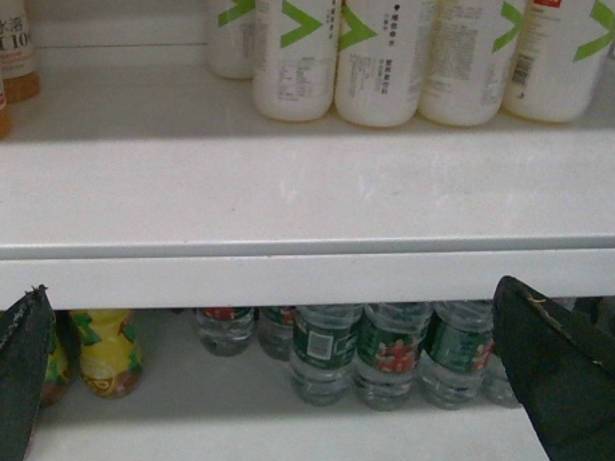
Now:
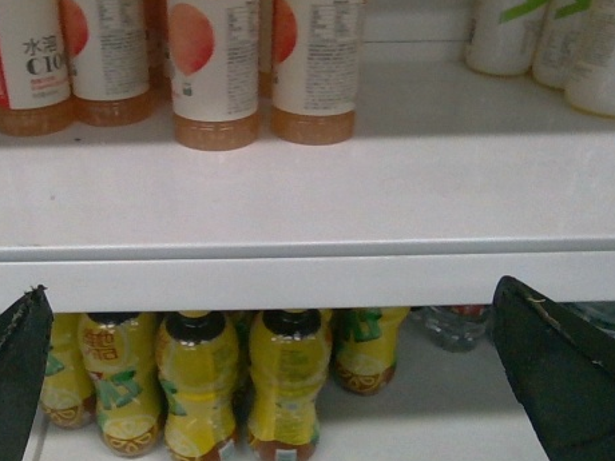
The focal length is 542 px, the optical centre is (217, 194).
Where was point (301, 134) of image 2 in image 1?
out of view
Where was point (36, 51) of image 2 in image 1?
out of view
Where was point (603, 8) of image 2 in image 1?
[256, 13]
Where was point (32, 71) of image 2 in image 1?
out of view
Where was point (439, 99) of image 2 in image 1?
[141, 103]
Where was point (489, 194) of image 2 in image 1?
[61, 201]
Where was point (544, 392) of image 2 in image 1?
on the gripper
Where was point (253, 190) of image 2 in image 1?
out of view
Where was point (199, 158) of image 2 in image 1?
out of view
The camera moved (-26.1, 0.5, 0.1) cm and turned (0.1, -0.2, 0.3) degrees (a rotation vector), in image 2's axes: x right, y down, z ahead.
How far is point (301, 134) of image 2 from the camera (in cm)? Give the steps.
Match in image 1: out of view, so can't triangulate
Depth by eye ≈ 38.7 cm
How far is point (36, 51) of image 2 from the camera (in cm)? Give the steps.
Match in image 1: out of view, so can't triangulate
Depth by eye ≈ 38.2 cm
